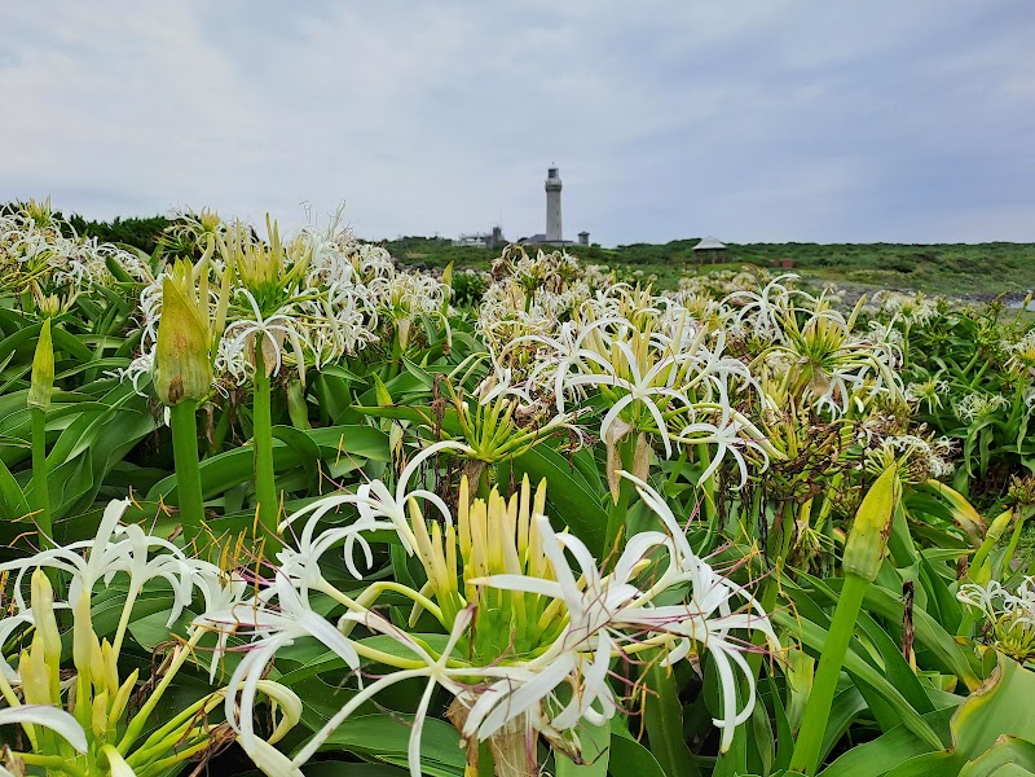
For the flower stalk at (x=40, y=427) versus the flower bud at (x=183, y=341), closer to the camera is the flower bud.
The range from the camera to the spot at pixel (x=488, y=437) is 91.7 cm.
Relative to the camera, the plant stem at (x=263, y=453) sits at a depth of 96.9 cm.
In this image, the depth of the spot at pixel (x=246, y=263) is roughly 101.2 cm.
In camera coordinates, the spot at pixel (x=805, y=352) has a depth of 112.0 cm.
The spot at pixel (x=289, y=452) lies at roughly 119.7 cm from the camera.
